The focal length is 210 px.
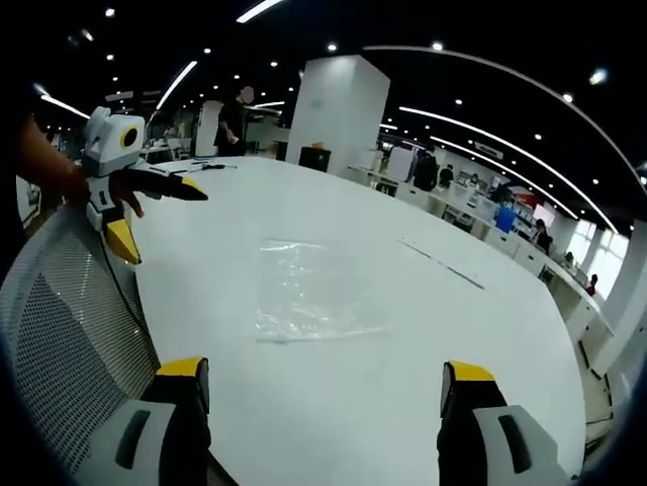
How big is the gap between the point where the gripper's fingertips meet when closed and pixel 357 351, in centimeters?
13.0

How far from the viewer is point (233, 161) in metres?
1.236

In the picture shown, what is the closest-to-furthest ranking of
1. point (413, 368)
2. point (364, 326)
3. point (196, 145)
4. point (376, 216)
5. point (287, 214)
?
point (413, 368) → point (364, 326) → point (287, 214) → point (376, 216) → point (196, 145)

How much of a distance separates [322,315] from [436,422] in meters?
0.204

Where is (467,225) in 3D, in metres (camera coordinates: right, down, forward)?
(2.833, -0.642, 3.485)

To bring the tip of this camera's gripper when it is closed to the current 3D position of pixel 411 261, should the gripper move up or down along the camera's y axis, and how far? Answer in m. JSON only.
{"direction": "up", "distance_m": 0.047}

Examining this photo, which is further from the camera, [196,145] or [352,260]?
[196,145]

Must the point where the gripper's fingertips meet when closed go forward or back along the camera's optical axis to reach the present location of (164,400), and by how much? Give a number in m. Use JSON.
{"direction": "back", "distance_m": 0.074}

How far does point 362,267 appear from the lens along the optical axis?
41.2 cm

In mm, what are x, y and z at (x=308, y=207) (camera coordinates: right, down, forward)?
(-44, -160, 660)

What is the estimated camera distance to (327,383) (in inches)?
7.72

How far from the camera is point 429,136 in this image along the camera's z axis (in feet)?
14.172

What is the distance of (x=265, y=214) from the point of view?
0.541m

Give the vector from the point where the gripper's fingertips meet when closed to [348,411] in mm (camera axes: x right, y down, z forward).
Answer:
(14, 95, 43)

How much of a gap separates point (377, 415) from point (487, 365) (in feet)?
0.719

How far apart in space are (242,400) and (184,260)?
0.826 ft

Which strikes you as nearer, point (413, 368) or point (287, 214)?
point (413, 368)

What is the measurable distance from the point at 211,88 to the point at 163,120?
1.407 m

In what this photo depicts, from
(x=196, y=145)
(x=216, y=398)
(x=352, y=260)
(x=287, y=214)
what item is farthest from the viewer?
(x=196, y=145)

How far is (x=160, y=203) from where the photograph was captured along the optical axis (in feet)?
1.598

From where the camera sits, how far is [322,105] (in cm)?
240.1

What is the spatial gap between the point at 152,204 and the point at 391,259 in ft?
2.232

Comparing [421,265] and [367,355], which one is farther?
[421,265]

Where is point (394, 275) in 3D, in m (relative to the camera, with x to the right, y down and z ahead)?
(0.143, 0.035, 0.411)

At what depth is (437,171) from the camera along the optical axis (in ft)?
6.711

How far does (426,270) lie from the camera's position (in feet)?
1.511

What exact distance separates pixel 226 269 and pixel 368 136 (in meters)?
3.083
